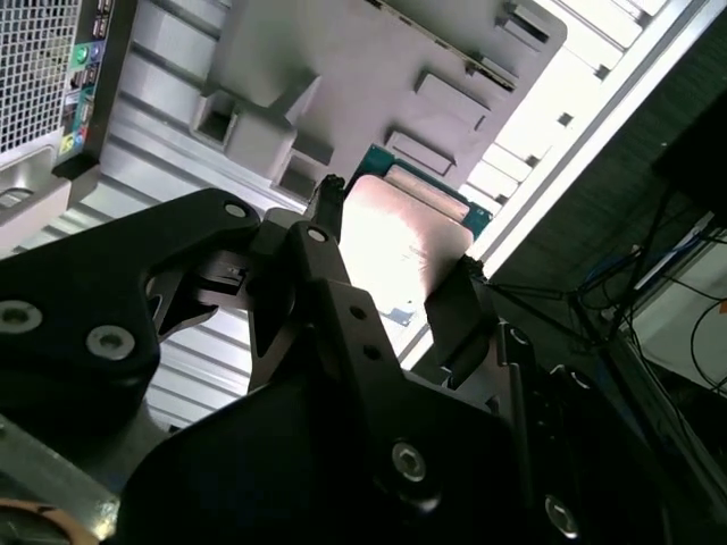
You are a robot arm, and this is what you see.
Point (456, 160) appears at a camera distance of 0.366 m.
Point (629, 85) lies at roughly 0.336 m from the camera.
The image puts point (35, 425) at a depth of 0.059 m.
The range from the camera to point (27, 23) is 0.240 m.
